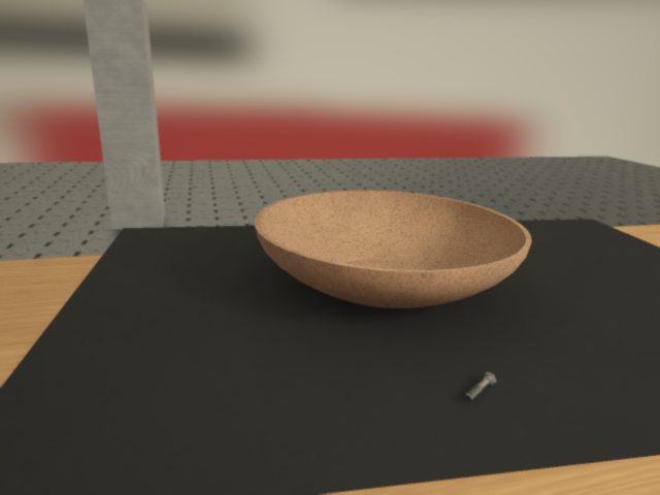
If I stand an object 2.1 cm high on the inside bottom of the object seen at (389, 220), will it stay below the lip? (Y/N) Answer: Y.
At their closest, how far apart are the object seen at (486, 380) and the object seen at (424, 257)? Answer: Approx. 4.6 cm.
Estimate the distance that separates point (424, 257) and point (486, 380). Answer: Approx. 16.4 cm.
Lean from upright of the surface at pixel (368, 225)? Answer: Approx. 51°.
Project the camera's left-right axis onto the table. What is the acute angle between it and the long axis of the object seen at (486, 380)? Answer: Approx. 46°.
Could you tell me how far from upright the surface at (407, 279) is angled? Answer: Approx. 12°.
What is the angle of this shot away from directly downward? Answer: Approx. 70°.
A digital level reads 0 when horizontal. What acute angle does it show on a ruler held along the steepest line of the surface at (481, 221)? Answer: Approx. 66°.
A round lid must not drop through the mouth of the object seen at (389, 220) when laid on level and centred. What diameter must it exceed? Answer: Approx. 18.4 cm.
